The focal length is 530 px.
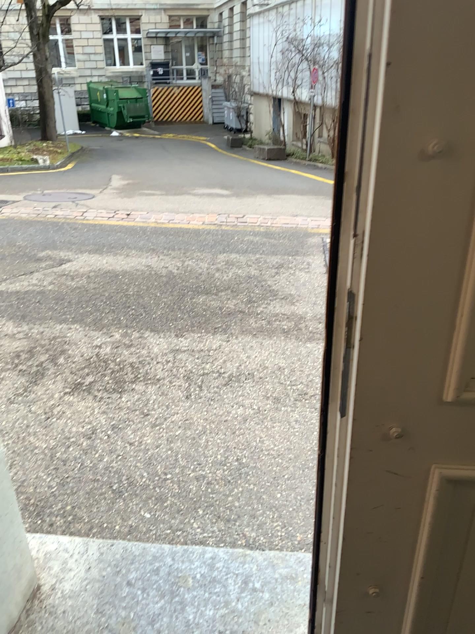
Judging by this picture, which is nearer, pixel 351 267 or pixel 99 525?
pixel 351 267

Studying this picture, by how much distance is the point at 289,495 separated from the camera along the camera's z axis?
7.14ft

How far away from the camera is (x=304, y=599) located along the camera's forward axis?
1580mm

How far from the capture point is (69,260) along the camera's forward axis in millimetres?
4836

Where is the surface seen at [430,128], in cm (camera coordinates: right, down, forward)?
(22, -21, 61)

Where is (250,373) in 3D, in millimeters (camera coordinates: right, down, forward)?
(78, 370, 3055)

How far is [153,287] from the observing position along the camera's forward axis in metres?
4.29

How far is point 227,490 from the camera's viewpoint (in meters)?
2.20

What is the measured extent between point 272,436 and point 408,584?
5.34ft

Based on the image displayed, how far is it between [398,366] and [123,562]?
54.0 inches

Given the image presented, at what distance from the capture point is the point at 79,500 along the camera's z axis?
6.98 feet

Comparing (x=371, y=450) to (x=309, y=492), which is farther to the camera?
(x=309, y=492)

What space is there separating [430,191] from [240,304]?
3.38 metres

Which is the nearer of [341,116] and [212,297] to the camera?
[341,116]

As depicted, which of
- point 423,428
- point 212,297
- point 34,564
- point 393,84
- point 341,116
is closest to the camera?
point 393,84

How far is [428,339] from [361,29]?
404mm

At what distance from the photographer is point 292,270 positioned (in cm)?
470

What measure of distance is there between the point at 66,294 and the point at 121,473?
7.03ft

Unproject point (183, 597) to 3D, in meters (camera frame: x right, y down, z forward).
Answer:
(-0.16, 0.87, 1.60)

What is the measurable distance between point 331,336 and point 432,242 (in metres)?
0.23

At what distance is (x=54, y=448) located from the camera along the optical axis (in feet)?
7.99

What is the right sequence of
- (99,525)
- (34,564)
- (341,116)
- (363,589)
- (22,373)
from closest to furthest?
(341,116) → (363,589) → (34,564) → (99,525) → (22,373)

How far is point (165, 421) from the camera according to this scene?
263cm
